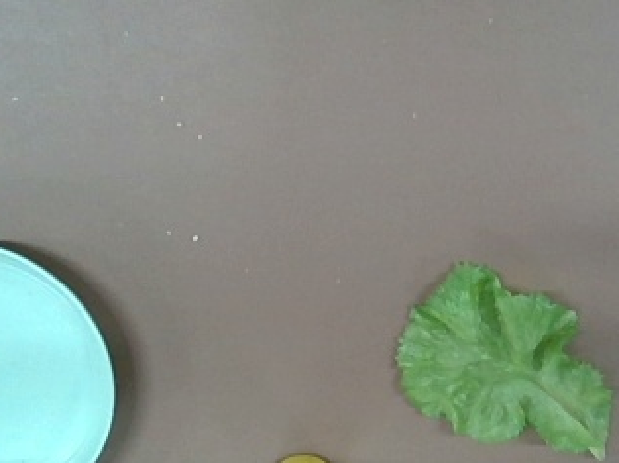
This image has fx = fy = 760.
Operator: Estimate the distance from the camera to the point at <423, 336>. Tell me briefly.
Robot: 52.0 centimeters from the camera.
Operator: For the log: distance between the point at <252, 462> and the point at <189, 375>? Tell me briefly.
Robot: Just about 7.8 centimeters.
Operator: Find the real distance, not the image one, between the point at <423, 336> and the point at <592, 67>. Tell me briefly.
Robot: Around 21.3 centimeters.
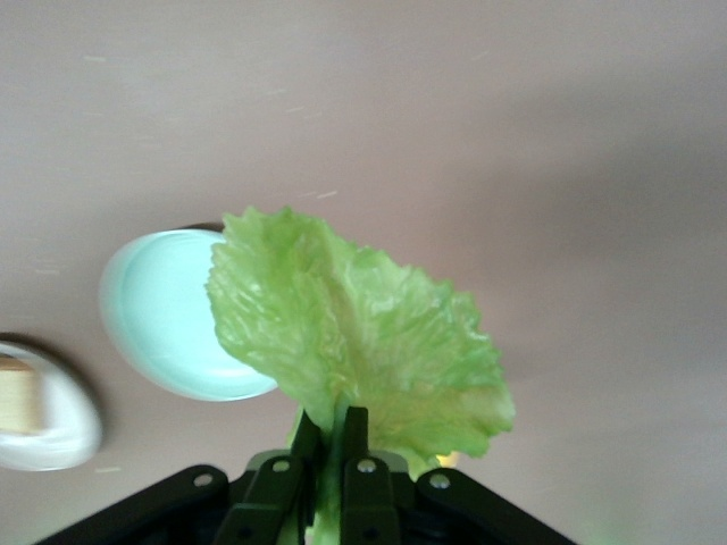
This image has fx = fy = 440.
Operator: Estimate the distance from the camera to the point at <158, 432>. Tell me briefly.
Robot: 55.4 centimeters from the camera.
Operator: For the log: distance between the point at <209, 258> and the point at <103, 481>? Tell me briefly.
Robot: Just about 41.0 centimeters.
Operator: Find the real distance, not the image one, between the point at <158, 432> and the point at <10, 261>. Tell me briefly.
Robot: Around 25.9 centimeters.
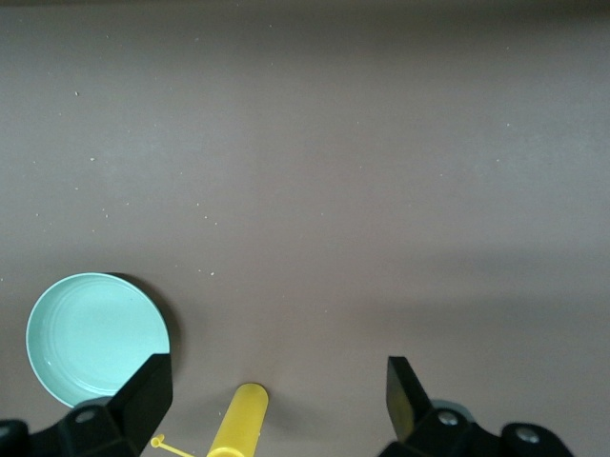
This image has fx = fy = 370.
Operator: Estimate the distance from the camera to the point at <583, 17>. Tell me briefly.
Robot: 44.8 centimeters from the camera.
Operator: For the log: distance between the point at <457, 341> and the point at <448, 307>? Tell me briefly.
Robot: Just about 4.8 centimeters.
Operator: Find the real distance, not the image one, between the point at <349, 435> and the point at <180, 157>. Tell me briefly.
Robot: Around 44.7 centimeters.
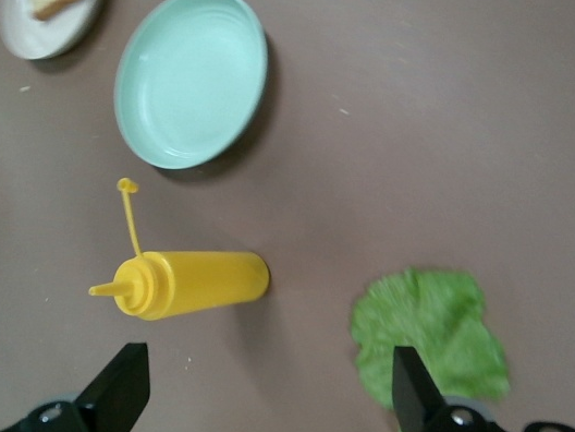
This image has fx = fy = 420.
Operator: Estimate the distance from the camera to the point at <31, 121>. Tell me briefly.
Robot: 60.5 centimeters from the camera.
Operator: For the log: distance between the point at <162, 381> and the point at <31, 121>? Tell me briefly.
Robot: Just about 41.4 centimeters.
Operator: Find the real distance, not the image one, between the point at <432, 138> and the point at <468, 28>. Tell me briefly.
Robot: Around 9.8 centimeters.
